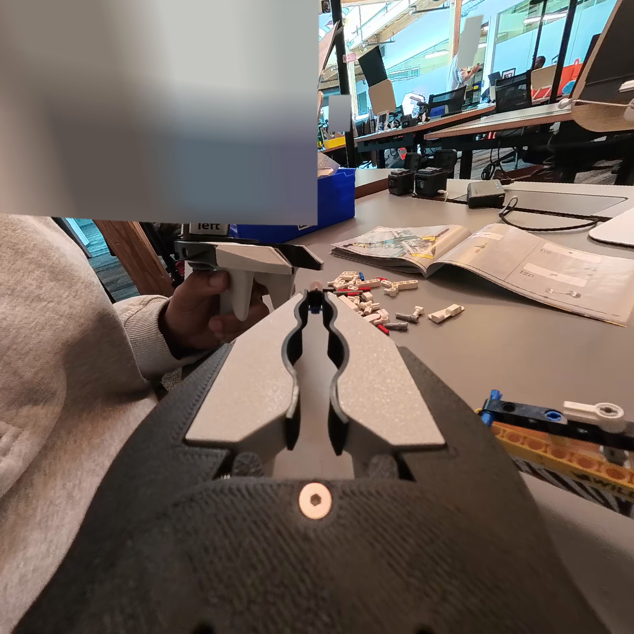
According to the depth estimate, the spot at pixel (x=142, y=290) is 69 inches from the camera.
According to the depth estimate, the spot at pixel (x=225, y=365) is 3 inches from the camera.
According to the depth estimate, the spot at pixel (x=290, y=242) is 23 inches from the camera.
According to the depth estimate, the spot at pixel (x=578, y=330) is 9 inches from the camera.
